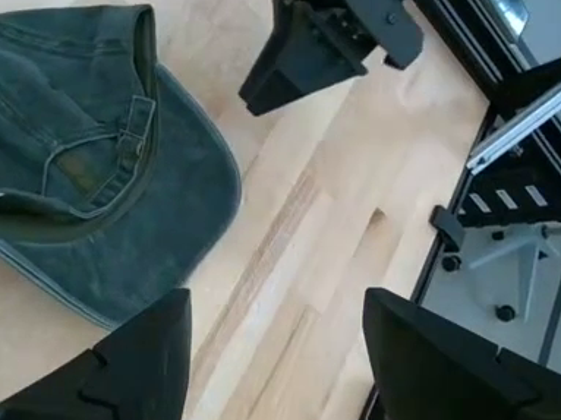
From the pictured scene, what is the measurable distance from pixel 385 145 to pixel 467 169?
0.145 metres

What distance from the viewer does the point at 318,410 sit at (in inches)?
16.92

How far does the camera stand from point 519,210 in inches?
30.57

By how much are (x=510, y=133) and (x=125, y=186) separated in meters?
0.479

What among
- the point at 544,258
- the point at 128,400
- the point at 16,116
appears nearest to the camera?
the point at 128,400

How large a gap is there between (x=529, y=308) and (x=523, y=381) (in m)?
2.356

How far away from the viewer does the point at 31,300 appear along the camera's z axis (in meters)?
0.301

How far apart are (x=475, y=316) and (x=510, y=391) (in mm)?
2030

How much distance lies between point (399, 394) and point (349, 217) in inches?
15.53

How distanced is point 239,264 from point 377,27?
0.218 meters

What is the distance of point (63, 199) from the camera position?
312 millimetres

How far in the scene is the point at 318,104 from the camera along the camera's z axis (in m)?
0.477

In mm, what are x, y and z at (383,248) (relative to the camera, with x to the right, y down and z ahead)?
(105, 40, 505)

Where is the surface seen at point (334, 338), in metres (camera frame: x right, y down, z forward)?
(0.050, 0.122, 0.452)

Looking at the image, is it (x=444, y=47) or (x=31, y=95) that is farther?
(x=444, y=47)

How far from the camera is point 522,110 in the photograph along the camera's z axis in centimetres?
64.4

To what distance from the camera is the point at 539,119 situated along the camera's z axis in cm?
60.0

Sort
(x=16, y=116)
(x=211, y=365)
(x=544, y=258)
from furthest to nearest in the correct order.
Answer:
(x=544, y=258) → (x=211, y=365) → (x=16, y=116)

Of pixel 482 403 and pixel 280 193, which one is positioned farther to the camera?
pixel 280 193

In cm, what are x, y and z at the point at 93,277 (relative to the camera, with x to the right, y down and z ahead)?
(-12.2, 4.4, 29.8)

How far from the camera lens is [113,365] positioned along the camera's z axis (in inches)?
2.61

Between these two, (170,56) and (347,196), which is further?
(347,196)

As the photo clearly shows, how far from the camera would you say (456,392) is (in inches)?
2.86
